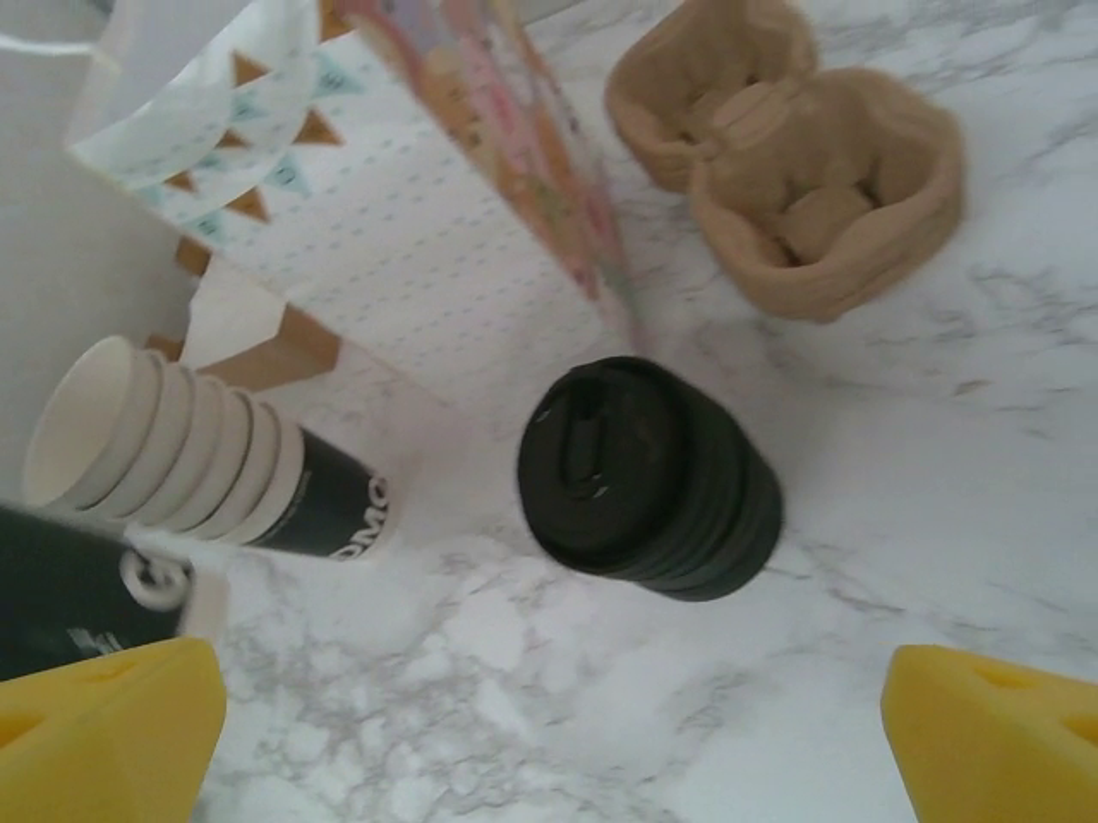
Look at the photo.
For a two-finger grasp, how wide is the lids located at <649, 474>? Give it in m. Around 0.079 m
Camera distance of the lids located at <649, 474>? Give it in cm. Around 24.1 cm
